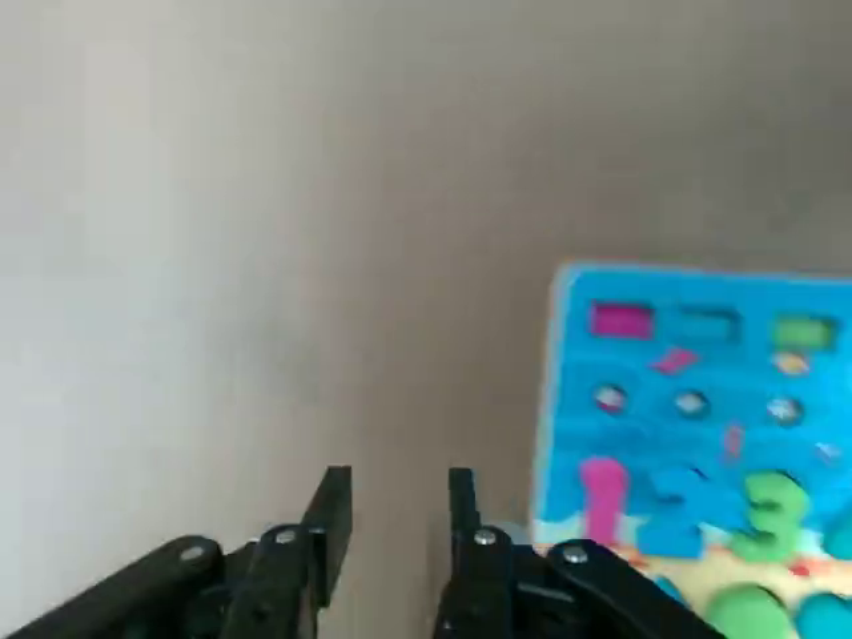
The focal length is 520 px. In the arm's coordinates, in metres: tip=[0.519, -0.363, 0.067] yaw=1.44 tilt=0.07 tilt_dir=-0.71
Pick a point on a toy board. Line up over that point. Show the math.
Toy board: at (696, 422)
Going straight down, the gripper lands at: (417, 416)
Offset right in the image: about 0.113 m
Offset up in the image: about 0.003 m
Image right, in the arm's axes = (cos(yaw), sin(yaw)) = (cos(1.44), sin(1.44)) = (0.130, 0.991)
Image up, in the arm's axes = (-sin(yaw), cos(yaw)) = (-0.991, 0.130)
Move = offset right * image right + offset up * image up = 0.113 * (0.130, 0.991) + 0.003 * (-0.991, 0.130) = (0.012, 0.112) m
New position = tip + move = (0.519, -0.363) + (0.012, 0.112) = (0.531, -0.251) m
Distance to move = sqrt(0.012^2 + 0.112^2) = 0.113 m
Lined up already (within 0.02 m)? 0.113 >= 0.02, so no
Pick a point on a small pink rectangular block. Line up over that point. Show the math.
Small pink rectangular block: at (614, 320)
Going straight down, the gripper lands at: (417, 416)
Offset right in the image: about 0.078 m
Offset up in the image: about 0.044 m
Image right, in the arm's axes = (cos(yaw), sin(yaw)) = (cos(1.44), sin(1.44)) = (0.130, 0.991)
Image up, in the arm's axes = (-sin(yaw), cos(yaw)) = (-0.991, 0.130)
Move = offset right * image right + offset up * image up = 0.078 * (0.130, 0.991) + 0.044 * (-0.991, 0.130) = (-0.033, 0.083) m
New position = tip + move = (0.519, -0.363) + (-0.033, 0.083) = (0.486, -0.280) m
Distance to move = sqrt((-0.033)^2 + 0.083^2) = 0.089 m
Lined up already (within 0.02 m)? 0.089 >= 0.02, so no
